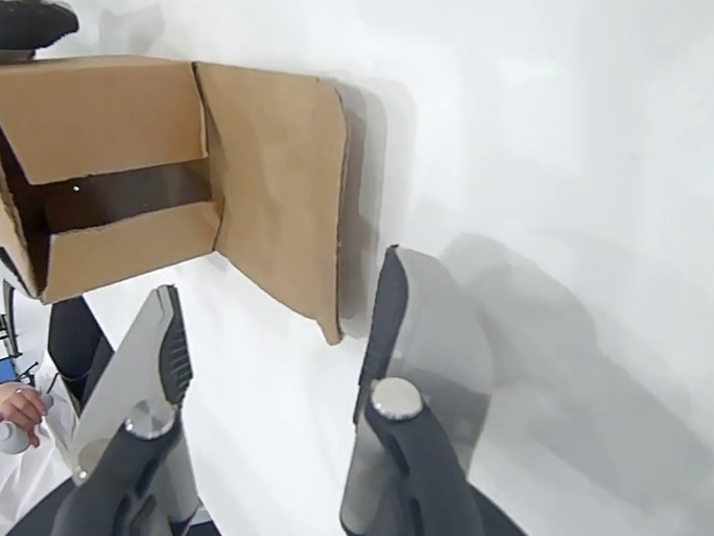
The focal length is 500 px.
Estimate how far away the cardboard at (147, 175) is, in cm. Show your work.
Actual size ~ 8.1 cm
Opposite edges: (136, 274), (162, 59)
Apparent size = sqrt((162 - 136)**2 + (274 - 59)**2) = 217 px
Depth = focal length * actual size / apparent size = 500 * 8.1 / 217 = 18.7 cm
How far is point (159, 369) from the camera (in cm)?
9.9
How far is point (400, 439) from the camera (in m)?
0.080
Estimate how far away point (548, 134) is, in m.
0.089
